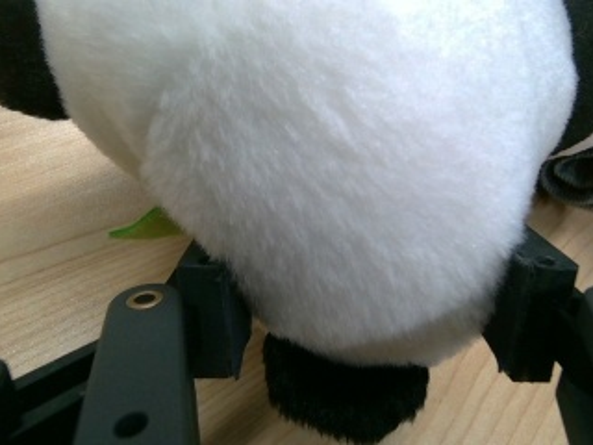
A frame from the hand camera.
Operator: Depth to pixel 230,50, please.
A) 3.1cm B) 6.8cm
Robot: B
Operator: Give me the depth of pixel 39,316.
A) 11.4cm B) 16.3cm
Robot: A
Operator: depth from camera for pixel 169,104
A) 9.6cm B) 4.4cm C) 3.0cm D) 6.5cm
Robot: D
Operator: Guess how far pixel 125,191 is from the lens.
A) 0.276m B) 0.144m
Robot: B
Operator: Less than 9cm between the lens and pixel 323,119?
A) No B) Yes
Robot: B
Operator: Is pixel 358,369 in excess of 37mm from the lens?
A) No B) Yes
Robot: B
